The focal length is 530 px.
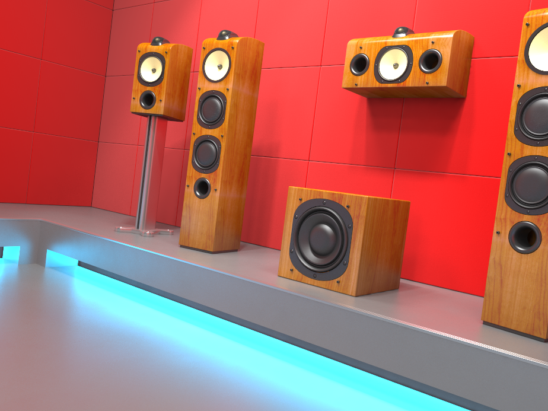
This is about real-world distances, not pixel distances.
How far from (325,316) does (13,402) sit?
36.3 inches

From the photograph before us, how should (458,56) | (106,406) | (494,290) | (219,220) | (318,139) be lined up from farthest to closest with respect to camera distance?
1. (318,139)
2. (219,220)
3. (458,56)
4. (494,290)
5. (106,406)

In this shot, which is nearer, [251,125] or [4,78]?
[251,125]

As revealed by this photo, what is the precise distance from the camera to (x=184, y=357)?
1.77 meters

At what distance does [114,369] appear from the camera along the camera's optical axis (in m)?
1.60

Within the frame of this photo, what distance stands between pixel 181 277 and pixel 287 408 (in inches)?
34.5

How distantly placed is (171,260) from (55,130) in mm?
2055

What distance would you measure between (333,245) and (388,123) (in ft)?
2.72

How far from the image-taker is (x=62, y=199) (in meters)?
3.88

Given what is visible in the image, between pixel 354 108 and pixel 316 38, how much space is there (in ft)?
1.53

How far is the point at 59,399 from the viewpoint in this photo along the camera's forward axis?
1360mm

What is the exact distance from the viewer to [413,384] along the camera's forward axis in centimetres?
173

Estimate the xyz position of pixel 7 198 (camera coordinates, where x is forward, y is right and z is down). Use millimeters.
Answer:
(3578, -1797, -44)

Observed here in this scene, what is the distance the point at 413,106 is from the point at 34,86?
2.60 m

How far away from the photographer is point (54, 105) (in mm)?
3742

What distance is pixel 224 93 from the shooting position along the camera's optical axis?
243 centimetres

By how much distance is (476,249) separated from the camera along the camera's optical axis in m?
2.20

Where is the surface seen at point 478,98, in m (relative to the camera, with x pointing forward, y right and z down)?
(2.22, 0.87, -0.46)

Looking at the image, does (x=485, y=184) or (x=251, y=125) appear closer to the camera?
(x=485, y=184)

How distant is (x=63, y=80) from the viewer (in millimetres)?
3768

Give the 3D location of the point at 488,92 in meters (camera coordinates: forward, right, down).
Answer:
(2.19, 0.90, -0.48)

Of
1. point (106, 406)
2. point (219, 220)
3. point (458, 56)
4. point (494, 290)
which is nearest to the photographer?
point (106, 406)

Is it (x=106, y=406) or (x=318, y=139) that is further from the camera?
(x=318, y=139)
